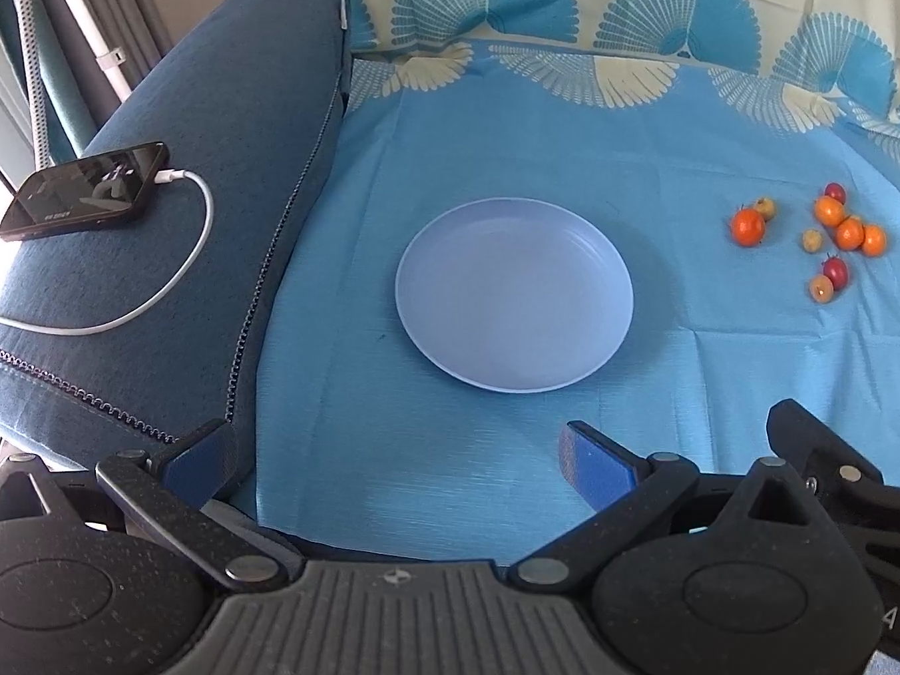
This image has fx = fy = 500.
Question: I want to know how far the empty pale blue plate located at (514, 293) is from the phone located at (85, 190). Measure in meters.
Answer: about 0.359 meters

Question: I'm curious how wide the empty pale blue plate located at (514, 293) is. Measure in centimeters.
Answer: about 20.0 centimeters

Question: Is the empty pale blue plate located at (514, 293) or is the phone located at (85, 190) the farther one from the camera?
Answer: the empty pale blue plate

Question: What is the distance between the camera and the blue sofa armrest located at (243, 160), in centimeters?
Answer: about 39.8 centimeters

